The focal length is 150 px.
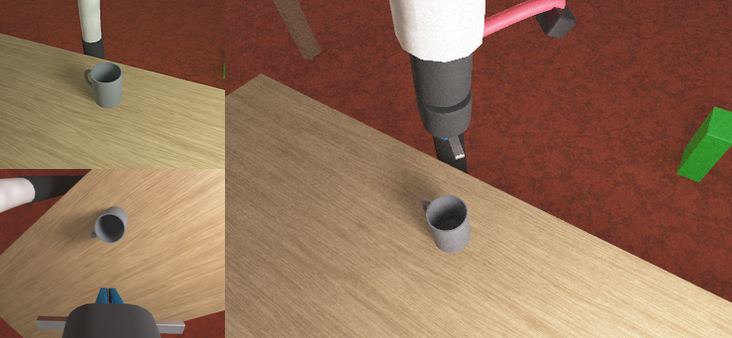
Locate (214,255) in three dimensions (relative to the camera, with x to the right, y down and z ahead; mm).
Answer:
(327, 8, 535)

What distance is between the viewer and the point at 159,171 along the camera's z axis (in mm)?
447

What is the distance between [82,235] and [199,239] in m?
0.389

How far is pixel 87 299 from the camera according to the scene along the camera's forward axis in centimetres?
70.7

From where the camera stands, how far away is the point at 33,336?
3.014ft

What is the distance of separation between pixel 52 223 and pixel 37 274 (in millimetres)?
273

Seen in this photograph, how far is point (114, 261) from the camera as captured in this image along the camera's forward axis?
597mm

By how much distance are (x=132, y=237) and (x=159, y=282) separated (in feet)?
0.687

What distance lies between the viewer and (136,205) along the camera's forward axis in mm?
496

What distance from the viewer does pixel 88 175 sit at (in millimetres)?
474

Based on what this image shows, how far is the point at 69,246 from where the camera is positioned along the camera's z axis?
59.6 cm

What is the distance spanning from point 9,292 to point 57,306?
10.76 inches

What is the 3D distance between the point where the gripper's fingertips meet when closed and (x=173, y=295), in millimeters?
524

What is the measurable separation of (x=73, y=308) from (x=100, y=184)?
1.895ft

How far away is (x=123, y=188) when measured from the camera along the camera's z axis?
47.8cm

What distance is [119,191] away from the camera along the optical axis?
48.3cm

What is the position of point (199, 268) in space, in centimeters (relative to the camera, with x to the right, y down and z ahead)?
(29.5, 5.1, 56.1)

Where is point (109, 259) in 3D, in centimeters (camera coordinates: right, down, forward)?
(-1.3, 2.4, 59.7)

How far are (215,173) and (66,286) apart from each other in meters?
0.651
